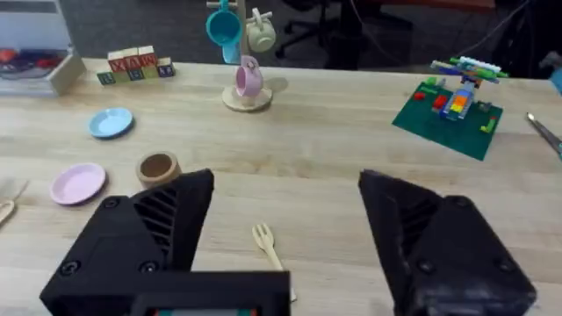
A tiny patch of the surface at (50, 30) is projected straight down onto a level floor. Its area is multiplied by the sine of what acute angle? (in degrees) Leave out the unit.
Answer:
12
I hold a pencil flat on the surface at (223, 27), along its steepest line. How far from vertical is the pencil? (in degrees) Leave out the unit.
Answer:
2
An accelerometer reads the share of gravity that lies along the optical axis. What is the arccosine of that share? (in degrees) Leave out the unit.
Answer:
41
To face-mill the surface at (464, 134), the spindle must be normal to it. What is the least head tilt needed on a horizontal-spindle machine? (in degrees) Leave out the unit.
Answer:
89
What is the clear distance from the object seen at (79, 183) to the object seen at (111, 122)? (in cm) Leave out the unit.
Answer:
6.7
